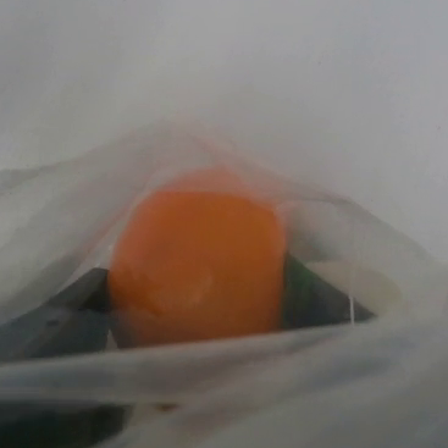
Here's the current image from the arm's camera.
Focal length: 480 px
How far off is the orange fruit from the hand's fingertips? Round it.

4 cm

